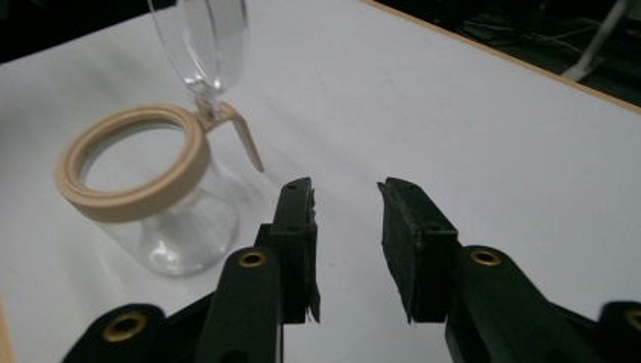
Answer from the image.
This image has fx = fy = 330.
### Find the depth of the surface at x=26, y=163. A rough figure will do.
The depth is 12 inches.

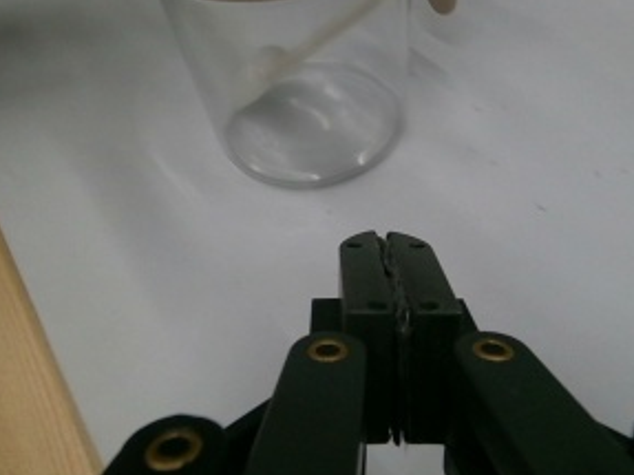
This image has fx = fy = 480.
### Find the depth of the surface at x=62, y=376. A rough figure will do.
The depth is 6 inches.

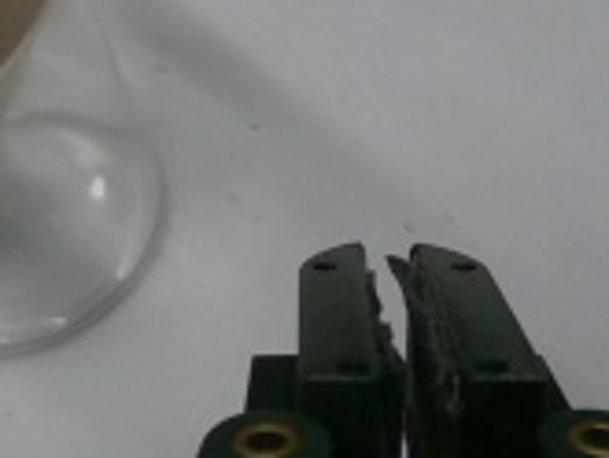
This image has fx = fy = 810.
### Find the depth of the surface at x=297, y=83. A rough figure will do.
The depth is 9 inches.

